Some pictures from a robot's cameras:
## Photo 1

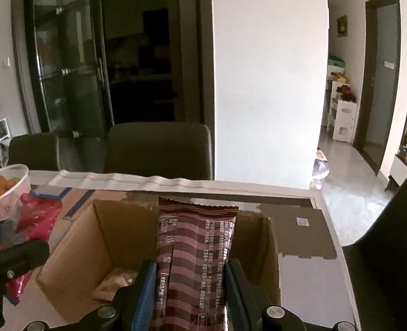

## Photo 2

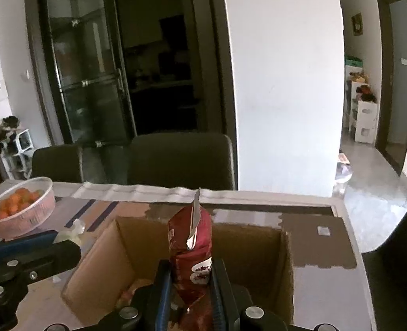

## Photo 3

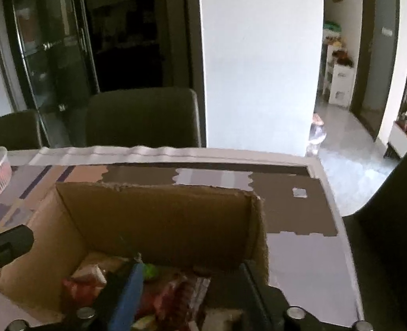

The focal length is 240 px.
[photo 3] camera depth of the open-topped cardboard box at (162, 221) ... 26 cm
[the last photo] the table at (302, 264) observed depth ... 32 cm
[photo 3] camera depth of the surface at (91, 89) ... 149 cm
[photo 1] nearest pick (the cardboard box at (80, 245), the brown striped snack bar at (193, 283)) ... The brown striped snack bar
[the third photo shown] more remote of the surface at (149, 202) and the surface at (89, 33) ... The surface at (89, 33)
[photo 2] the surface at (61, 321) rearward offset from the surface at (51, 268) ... 19 cm
